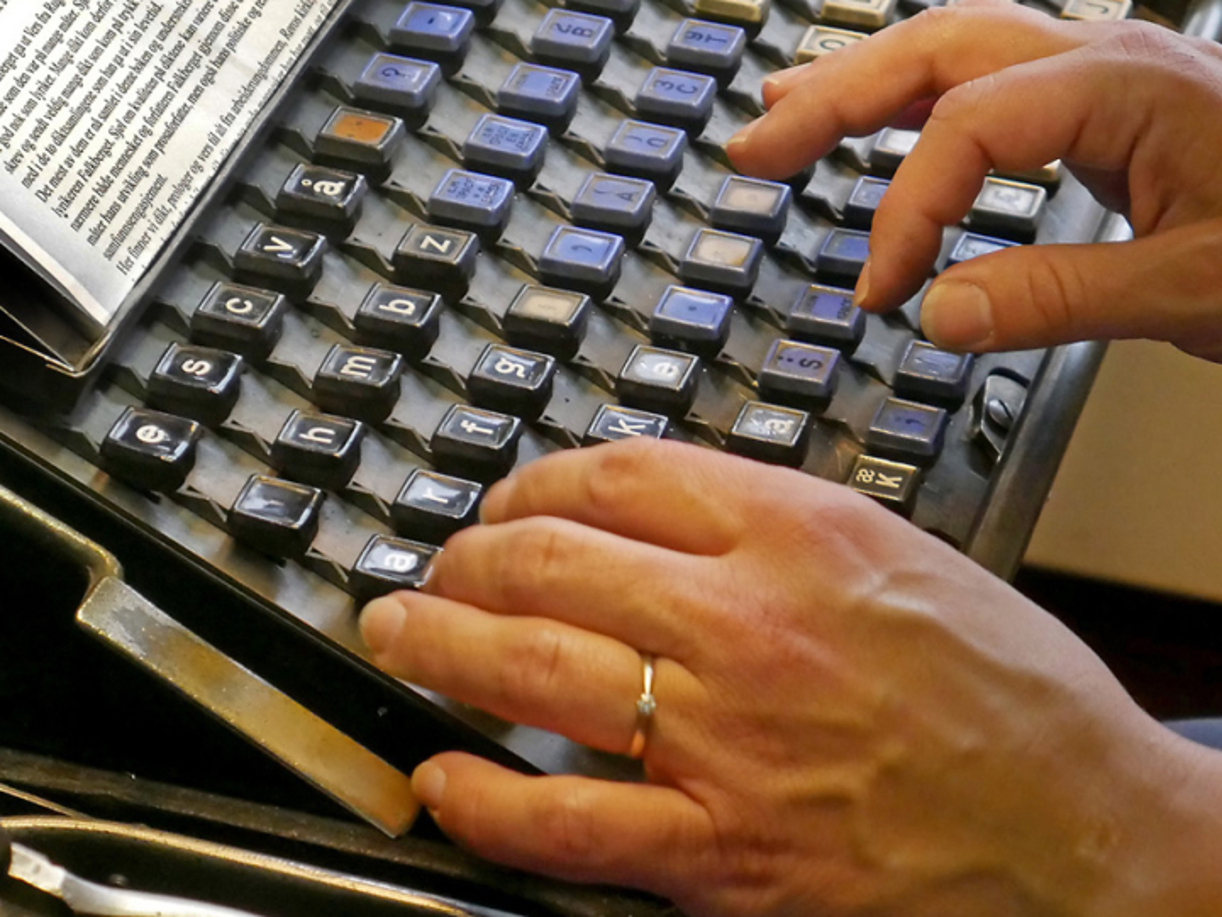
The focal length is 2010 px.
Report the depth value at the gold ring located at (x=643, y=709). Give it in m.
The z-distance from the camera to the gold ring located at (x=643, y=709) is 0.367 metres.
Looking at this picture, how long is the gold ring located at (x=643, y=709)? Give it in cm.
The span of the gold ring located at (x=643, y=709) along its longest direction is 1.9 centimetres.
